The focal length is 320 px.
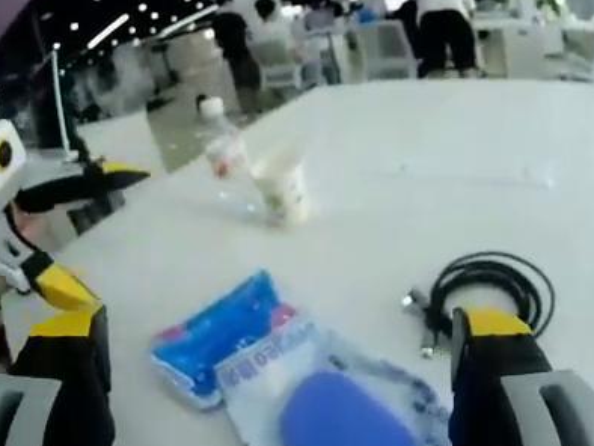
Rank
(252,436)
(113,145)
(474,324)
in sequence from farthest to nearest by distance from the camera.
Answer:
(113,145) → (252,436) → (474,324)

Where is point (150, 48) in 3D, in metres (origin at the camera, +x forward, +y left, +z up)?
(4.382, 2.470, 2.859)

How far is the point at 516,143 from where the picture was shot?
0.444 metres

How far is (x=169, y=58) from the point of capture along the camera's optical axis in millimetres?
4577

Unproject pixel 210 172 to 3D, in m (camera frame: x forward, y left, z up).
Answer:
(0.661, 0.185, 0.106)

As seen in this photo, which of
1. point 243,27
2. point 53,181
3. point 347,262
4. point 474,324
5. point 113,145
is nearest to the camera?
point 474,324

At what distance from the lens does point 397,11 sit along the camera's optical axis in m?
1.953

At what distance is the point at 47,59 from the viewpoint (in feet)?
1.645

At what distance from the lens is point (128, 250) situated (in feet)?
1.536

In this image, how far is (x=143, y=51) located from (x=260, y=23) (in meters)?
2.950

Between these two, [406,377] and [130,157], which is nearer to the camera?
[406,377]

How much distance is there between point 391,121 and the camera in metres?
0.660

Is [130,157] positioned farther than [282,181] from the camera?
Yes

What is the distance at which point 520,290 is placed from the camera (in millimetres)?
232

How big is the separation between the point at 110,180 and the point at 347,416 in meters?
0.283

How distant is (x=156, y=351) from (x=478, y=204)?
38.7 cm

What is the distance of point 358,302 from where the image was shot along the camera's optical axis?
0.973ft

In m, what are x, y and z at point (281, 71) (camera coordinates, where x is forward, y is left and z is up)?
(2.765, 0.139, 1.414)

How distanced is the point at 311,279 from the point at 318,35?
354.4cm

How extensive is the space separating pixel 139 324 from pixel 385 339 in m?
0.264

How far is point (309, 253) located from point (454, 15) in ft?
6.642

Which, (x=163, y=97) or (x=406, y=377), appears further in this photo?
(x=163, y=97)

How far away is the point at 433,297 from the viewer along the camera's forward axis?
0.850 feet
